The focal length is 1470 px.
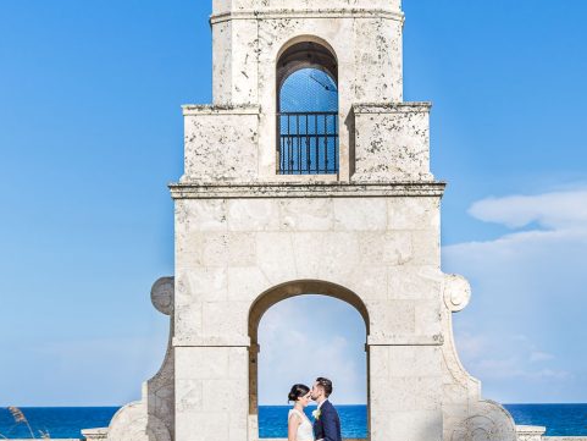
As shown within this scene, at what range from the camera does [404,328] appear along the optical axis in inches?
739

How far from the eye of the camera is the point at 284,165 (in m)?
20.5

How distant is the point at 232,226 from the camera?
18871 millimetres

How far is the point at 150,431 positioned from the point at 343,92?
5.22 meters

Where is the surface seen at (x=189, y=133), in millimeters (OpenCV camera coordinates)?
(-1351, -1129, 19172)

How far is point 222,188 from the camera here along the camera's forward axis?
18818 millimetres

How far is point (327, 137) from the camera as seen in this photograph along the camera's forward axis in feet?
67.1

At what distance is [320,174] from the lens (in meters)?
20.3

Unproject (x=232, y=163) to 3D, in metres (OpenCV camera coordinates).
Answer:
(-0.79, -0.74, 19.06)

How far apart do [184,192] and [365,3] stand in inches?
143

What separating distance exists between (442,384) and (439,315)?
902mm

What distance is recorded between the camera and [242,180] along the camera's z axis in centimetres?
1892

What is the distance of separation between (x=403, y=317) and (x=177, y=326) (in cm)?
289

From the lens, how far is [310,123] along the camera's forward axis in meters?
20.5

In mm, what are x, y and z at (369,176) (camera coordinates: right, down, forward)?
(975, -567, 18954)

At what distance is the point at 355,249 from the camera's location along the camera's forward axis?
1884 centimetres

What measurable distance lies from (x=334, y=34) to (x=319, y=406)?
4979 mm

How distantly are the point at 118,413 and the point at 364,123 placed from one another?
525 cm
